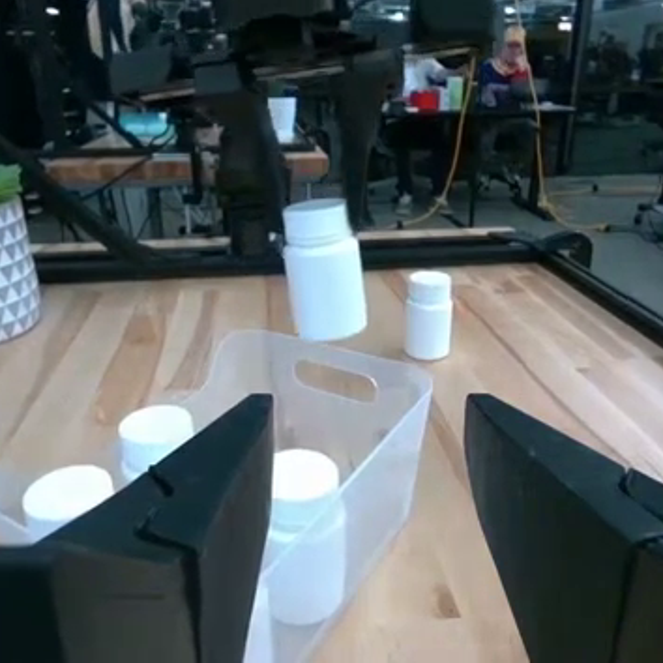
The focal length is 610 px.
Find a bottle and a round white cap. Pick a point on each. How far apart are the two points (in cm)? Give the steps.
Bottle: at (321, 253), depth ≈ 31.0 cm
Round white cap: at (317, 216), depth ≈ 30.4 cm
Offset across the image ≈ 1.8 cm
Depth offset = 31.0 - 30.4 = 0.6 cm
Total distance = √(offset across the image² + depth offset²) = √(1.8² + 0.6²) = 1.9 cm
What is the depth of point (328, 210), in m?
0.304
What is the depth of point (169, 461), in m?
0.077
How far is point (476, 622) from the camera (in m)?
0.279
